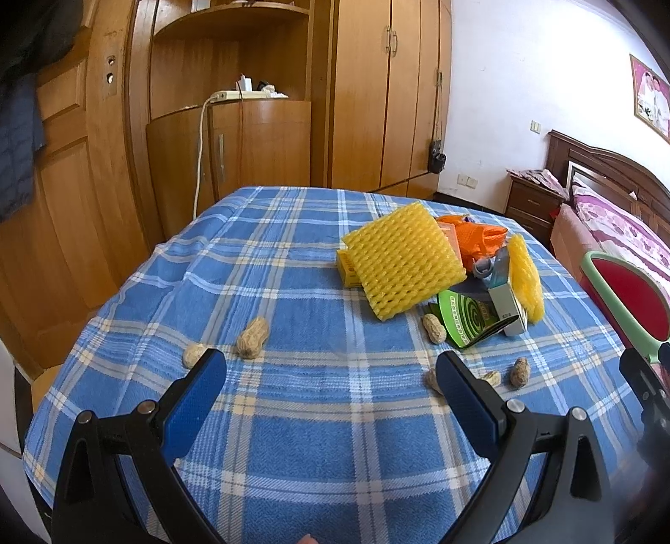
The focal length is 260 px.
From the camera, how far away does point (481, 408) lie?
64 millimetres

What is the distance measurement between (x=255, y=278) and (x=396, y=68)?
1.265 meters

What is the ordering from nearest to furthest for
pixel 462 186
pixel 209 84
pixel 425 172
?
pixel 209 84, pixel 425 172, pixel 462 186

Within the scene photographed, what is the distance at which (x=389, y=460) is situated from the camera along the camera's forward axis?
0.104 meters

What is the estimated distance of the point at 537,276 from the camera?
0.183 m

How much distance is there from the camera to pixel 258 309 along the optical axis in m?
0.194

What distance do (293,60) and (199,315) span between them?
3.100ft

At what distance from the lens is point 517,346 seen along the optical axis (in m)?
0.167

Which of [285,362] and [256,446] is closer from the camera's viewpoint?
[256,446]

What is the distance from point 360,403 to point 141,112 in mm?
1104

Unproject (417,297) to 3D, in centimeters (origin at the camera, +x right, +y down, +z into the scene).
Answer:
(5.9, 1.8, 18.0)

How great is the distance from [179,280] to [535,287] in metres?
0.312

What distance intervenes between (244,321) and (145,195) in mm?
986

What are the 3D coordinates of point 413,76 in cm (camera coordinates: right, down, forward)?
(43.7, -108.1, 108.7)

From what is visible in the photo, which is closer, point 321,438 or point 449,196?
point 321,438

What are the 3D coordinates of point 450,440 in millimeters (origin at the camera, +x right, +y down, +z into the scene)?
(64, 93, 111)

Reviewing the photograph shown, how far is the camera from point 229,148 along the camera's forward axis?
682mm

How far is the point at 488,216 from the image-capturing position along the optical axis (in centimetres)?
43.6

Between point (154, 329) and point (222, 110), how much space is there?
72.6cm

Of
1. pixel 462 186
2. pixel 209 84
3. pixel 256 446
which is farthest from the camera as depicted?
pixel 462 186

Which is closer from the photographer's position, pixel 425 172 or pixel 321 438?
pixel 321 438

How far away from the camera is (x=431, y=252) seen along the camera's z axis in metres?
0.181

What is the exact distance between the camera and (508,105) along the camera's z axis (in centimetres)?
141.5
